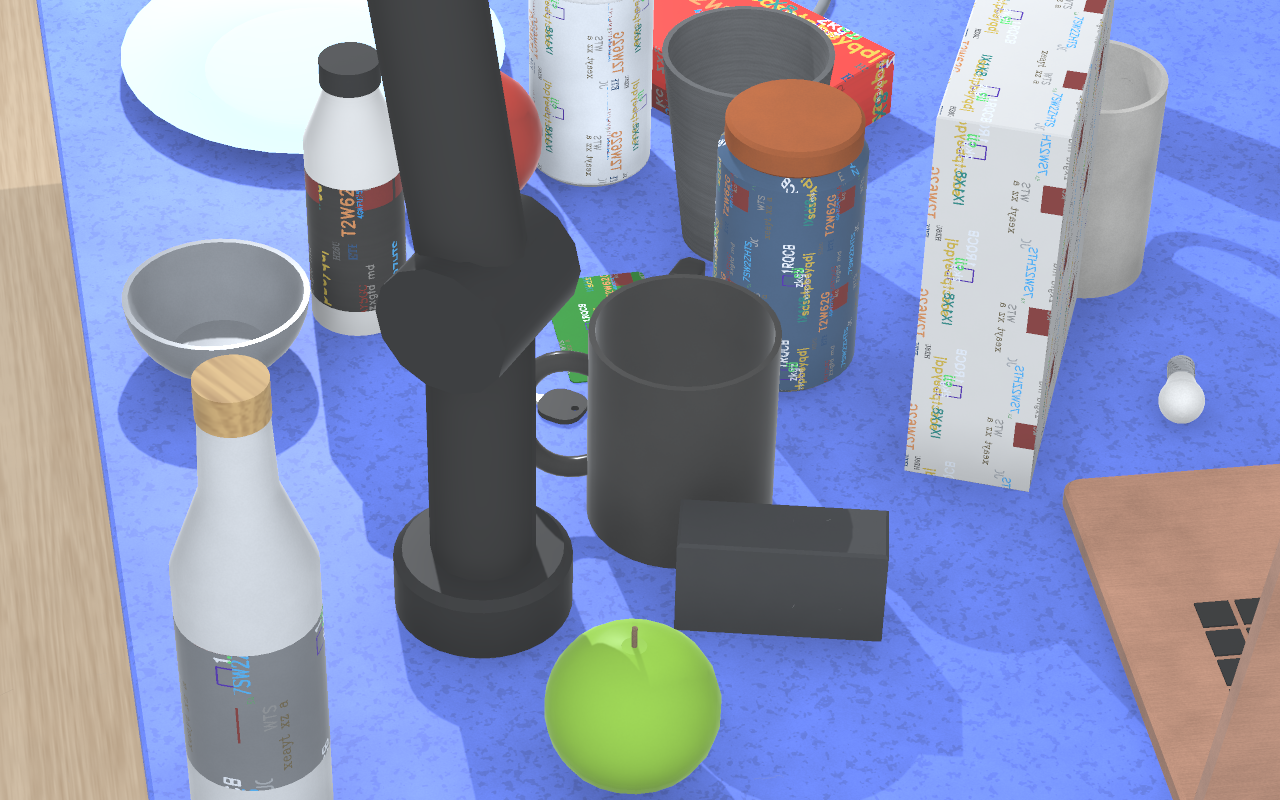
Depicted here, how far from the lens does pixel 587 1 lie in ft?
5.428

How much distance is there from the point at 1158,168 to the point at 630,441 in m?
0.444

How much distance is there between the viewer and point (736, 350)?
1.505m

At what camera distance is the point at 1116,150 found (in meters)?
1.604

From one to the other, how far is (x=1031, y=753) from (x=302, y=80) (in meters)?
0.635

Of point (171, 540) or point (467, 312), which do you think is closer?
point (467, 312)

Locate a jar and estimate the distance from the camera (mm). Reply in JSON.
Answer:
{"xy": [795, 217], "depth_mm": 1521}

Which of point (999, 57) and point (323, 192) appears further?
point (323, 192)

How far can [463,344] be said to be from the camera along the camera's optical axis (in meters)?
1.330

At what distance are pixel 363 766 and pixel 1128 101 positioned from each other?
556 millimetres

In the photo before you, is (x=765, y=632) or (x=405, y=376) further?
(x=405, y=376)

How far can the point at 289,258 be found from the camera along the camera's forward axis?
1608 millimetres

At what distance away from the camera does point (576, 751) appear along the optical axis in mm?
1342

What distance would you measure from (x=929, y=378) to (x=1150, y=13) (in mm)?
461

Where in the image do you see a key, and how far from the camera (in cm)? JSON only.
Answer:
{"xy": [561, 406], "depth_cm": 157.6}

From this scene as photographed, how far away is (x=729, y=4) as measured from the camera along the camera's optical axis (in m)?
1.804

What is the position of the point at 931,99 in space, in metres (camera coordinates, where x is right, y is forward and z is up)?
(0.164, 1.805, 0.169)

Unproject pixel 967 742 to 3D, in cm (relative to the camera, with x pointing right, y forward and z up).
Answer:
(14.3, 140.2, -15.0)

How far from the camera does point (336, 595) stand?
146.9 cm
